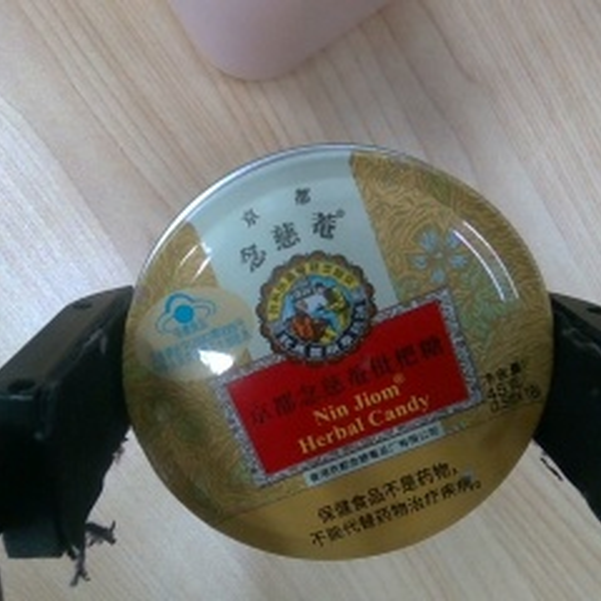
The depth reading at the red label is 8.2 centimeters.
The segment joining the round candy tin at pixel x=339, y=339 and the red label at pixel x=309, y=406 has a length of 1.1 centimeters.
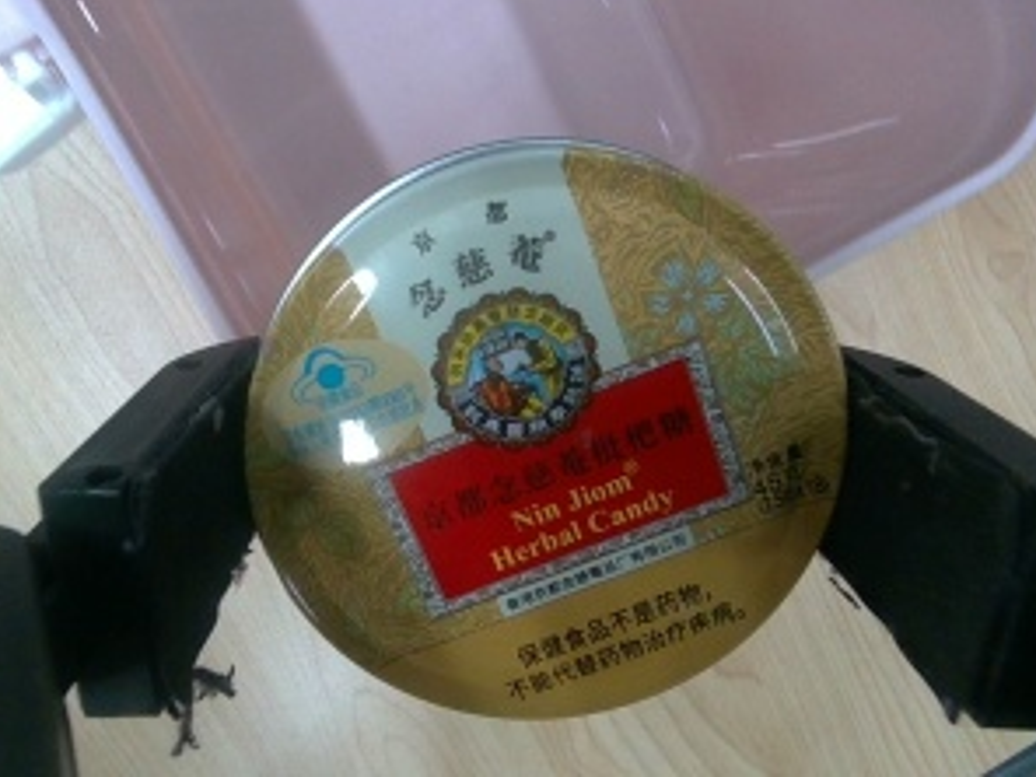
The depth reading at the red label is 8.1 centimeters.
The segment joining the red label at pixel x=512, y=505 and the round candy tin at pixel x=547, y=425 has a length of 1.0 centimeters.
